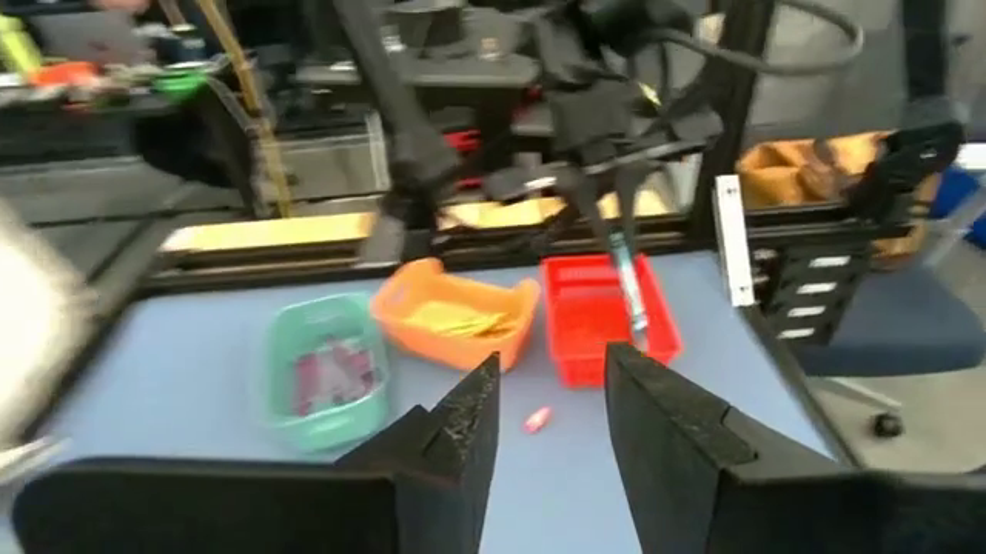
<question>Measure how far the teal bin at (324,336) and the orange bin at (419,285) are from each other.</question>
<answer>Close to 4.6 inches.</answer>
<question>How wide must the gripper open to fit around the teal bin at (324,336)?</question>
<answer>Roughly 4.5 inches.</answer>
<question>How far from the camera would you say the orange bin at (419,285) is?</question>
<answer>I'd say 22.4 inches.</answer>
